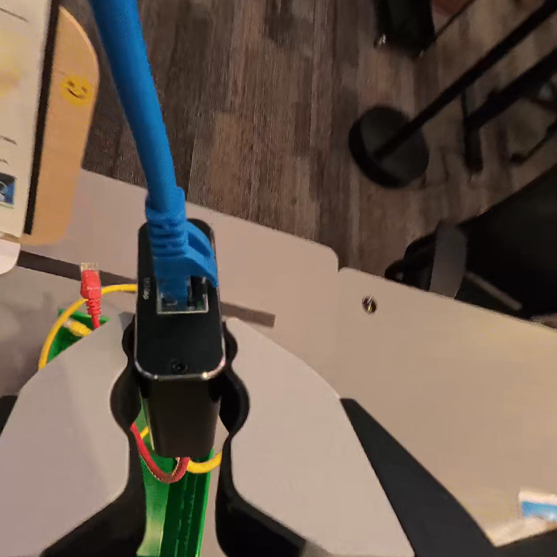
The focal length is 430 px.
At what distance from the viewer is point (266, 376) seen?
10.0cm

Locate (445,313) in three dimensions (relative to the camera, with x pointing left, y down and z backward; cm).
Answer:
(-33.2, 8.9, -98.9)

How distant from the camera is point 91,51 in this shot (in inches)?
13.36

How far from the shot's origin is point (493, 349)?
101.9 cm

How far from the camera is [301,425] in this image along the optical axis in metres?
0.086

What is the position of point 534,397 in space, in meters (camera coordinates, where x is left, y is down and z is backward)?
(-0.530, 0.271, -1.030)

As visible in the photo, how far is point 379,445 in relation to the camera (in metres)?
0.084

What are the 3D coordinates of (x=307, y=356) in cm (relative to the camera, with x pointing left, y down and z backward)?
(-4.3, 13.8, -73.6)

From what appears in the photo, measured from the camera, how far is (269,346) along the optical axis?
0.368ft

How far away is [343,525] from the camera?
0.217 ft

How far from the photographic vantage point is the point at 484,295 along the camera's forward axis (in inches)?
56.18

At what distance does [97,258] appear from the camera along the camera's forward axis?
1.985 feet
